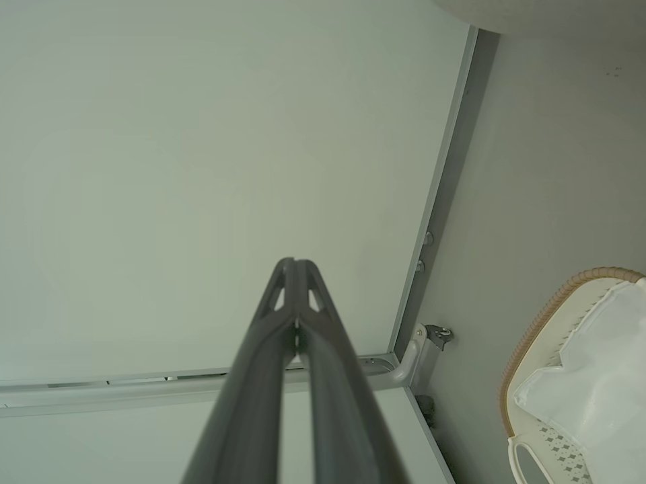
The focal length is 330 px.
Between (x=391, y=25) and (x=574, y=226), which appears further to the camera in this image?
(x=391, y=25)

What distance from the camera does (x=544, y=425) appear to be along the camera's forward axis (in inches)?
18.84

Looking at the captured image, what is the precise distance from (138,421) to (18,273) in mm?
454

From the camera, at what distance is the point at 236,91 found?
1.990 ft

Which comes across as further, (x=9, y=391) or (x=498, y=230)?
(x=9, y=391)

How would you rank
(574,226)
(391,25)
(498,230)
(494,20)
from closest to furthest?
(494,20) → (574,226) → (391,25) → (498,230)

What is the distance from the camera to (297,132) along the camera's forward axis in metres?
0.668

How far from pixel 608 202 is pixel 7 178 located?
40.29 inches

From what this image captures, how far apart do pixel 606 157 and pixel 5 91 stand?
964 millimetres

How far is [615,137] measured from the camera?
1.572 feet

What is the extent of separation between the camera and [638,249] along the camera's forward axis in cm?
46.0

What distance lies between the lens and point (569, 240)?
554 mm

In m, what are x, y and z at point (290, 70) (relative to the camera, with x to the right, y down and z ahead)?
(-0.061, -0.318, 0.609)

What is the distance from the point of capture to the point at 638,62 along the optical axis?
0.443 metres

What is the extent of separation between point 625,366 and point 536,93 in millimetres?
440

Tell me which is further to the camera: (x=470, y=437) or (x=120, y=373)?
(x=120, y=373)

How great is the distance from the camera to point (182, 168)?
652 mm

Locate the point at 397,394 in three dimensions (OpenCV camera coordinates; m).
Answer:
(0.197, 0.411, 0.918)

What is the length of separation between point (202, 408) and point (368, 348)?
508 millimetres

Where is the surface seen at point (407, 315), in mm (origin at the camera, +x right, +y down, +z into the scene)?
(255, 225, 1050)

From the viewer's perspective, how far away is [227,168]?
0.676m

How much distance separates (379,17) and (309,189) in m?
0.343

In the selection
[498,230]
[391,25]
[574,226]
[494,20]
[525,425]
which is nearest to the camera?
[494,20]
